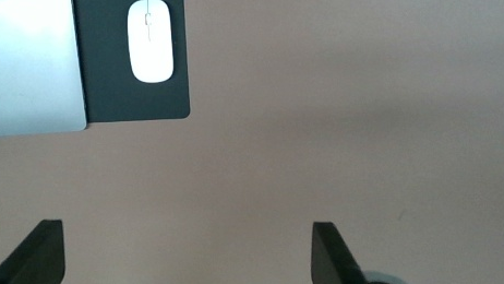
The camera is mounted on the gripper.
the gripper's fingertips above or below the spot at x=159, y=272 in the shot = above
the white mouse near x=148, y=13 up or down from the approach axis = up
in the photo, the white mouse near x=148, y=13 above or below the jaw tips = above
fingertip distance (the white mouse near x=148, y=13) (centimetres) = 44.5
